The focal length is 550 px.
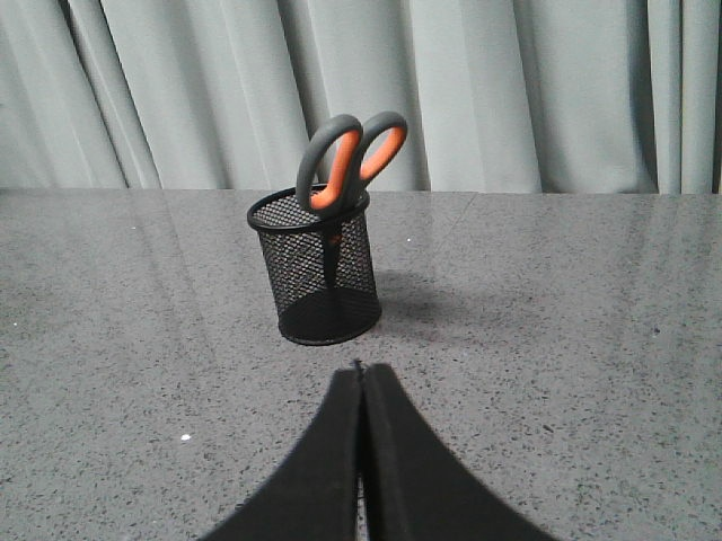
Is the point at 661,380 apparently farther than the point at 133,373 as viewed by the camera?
No

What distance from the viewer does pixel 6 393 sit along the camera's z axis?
0.408 metres

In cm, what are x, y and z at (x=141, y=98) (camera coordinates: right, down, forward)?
(-31.6, -22.7, 78.7)

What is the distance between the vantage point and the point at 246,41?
67.2cm

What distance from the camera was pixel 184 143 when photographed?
2.642 feet

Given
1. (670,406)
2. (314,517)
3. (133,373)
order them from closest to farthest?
(314,517) < (670,406) < (133,373)

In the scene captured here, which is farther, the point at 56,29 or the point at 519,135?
the point at 56,29

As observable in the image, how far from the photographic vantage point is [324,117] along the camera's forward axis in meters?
0.721

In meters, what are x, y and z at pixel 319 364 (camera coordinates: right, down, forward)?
(-0.032, 0.074, 0.386)

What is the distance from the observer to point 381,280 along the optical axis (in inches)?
19.05

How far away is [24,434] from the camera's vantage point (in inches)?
14.29

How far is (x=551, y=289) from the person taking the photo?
430 millimetres

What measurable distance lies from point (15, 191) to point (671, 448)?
1.066 meters

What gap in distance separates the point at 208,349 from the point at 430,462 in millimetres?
371

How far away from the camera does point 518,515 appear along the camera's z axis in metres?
0.064

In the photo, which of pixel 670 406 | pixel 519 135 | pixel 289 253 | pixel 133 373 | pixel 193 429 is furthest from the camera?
pixel 519 135

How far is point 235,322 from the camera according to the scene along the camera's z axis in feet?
1.484

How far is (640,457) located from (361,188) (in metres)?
0.217

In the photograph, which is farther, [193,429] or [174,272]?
[174,272]

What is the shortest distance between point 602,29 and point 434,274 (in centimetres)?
30.9

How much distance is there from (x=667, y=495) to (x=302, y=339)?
24.3 centimetres

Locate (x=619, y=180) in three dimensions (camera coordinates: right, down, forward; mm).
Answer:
(281, -86, 615)

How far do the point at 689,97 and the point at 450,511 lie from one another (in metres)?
0.586
